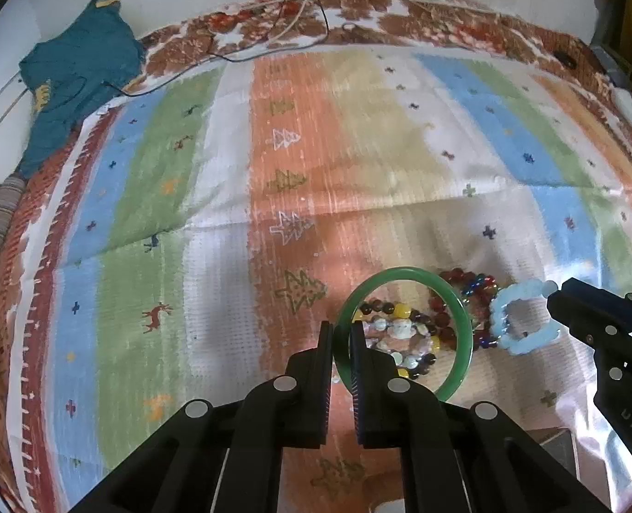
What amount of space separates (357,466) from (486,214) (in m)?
0.262

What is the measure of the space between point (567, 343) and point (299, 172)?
1.077ft

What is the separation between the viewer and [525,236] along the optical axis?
0.237 m

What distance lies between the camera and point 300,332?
0.693 ft

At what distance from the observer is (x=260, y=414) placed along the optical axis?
2.52 inches

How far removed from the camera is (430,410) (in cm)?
6.1

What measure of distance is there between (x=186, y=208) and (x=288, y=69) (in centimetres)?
31.2

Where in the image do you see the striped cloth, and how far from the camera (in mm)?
[289, 166], 298 mm

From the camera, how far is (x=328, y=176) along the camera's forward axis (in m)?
0.288

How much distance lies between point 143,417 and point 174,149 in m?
0.319

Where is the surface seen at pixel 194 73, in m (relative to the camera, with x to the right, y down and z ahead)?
(-0.253, -0.366, 0.445)

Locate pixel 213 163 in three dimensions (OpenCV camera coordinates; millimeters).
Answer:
(-123, -110, 309)

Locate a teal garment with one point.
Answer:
(78, 73)

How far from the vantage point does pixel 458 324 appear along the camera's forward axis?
12.1cm

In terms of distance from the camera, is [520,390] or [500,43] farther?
[500,43]

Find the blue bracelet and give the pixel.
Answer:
(527, 322)

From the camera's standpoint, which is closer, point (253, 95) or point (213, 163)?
point (213, 163)

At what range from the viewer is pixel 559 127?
34.3cm

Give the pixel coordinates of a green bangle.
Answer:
[462,327]

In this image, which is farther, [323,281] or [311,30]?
[311,30]

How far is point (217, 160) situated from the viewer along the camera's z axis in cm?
31.1
